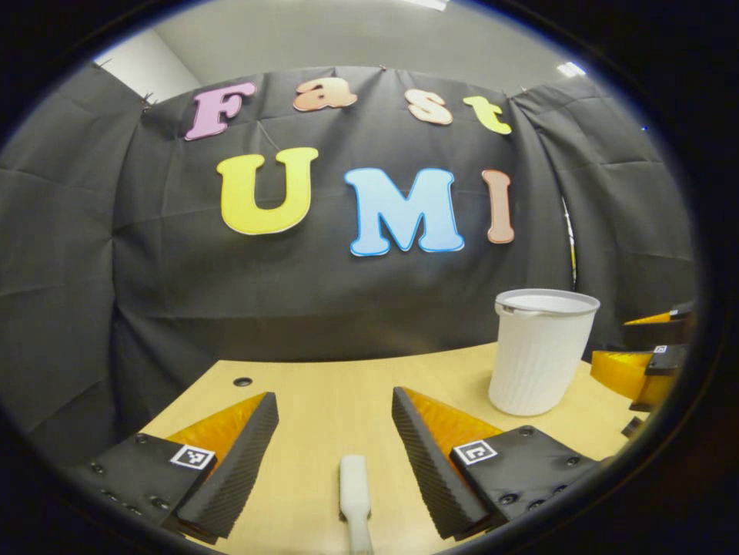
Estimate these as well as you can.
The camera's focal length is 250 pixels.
Checking: how far is the surface at (x=513, y=402) from my camera right now? I need it in mm. Leave out the unit.
=> 389
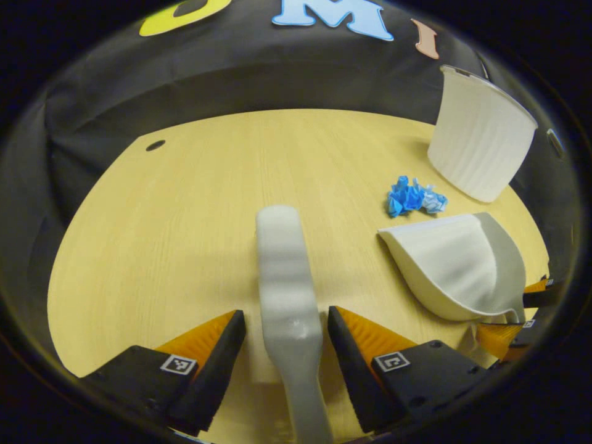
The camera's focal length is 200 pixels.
Checking: how far is the surface at (x=407, y=139) from my camera right now? I need it in mm. Leave out the unit.
=> 396
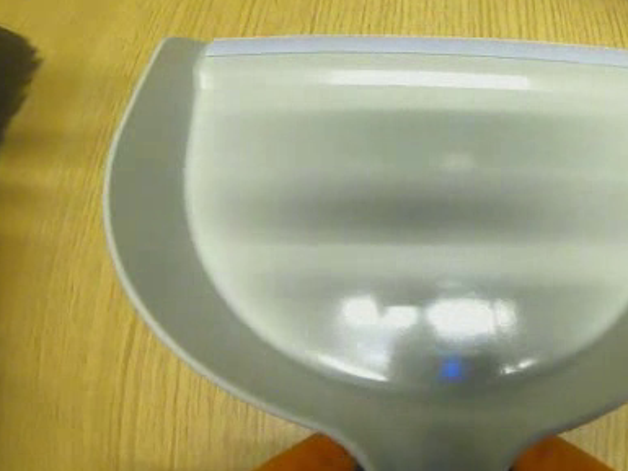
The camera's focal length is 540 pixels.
Checking: how far is the grey dustpan seen at (x=423, y=198) from my camera right now? I need it in mm. Leave out the unit.
=> 159
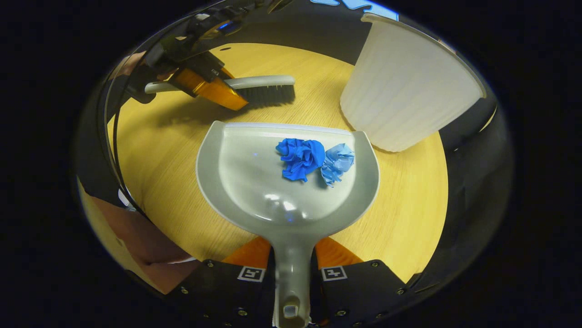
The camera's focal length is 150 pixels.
Checking: how far is the surface at (x=307, y=157) from my camera right now? I need it in mm. Leave out the unit.
=> 164
